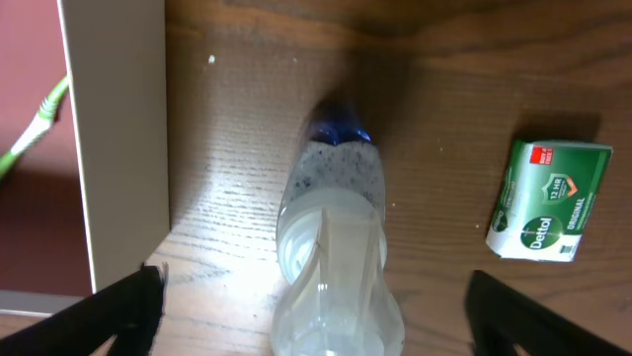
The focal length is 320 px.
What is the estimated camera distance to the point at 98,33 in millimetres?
139

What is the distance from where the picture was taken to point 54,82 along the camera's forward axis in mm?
216

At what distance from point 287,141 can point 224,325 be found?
0.595ft

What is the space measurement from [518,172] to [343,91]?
132mm

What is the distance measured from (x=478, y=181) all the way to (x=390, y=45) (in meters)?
0.12

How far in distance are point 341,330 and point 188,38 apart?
205mm

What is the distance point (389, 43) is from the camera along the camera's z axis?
0.21m

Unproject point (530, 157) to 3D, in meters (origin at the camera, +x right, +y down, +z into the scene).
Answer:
(0.142, -0.012, 0.208)

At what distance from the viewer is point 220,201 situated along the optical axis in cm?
24.8

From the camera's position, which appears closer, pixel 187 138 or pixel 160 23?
pixel 160 23

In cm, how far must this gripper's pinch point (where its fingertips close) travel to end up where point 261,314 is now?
21.5

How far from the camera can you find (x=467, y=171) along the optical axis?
23.8cm

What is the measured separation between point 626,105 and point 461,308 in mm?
195

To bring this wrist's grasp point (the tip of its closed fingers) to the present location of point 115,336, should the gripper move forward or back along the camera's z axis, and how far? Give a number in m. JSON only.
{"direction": "back", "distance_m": 0.017}

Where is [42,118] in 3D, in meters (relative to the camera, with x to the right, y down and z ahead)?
(-0.188, -0.040, 0.221)

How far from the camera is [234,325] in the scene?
290mm

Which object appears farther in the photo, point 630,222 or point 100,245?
point 630,222

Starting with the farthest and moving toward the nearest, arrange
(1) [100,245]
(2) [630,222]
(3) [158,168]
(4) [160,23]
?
(2) [630,222] → (3) [158,168] → (4) [160,23] → (1) [100,245]

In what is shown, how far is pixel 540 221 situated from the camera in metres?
0.22

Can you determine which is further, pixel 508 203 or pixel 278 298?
pixel 278 298

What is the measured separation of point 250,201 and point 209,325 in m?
0.13

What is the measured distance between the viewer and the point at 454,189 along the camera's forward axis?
0.24 metres

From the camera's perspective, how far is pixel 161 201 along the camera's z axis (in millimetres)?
233

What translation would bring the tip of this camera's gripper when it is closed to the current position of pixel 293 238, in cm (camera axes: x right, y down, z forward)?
(-0.7, -1.3, 1.9)

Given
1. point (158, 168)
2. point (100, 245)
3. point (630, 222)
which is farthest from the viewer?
point (630, 222)

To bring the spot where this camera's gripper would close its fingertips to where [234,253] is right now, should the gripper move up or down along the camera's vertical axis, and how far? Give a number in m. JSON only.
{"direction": "down", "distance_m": 0.029}

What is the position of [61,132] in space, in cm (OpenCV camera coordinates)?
(-18.0, -3.2, 22.8)
